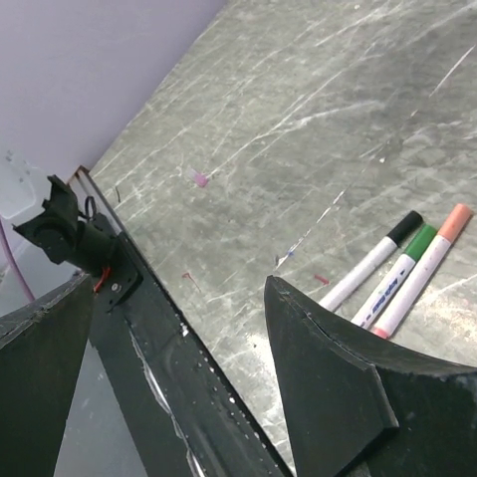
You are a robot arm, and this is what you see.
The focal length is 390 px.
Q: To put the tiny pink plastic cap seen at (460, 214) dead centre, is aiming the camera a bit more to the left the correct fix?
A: no
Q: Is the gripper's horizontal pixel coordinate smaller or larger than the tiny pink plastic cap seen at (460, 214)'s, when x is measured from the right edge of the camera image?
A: larger
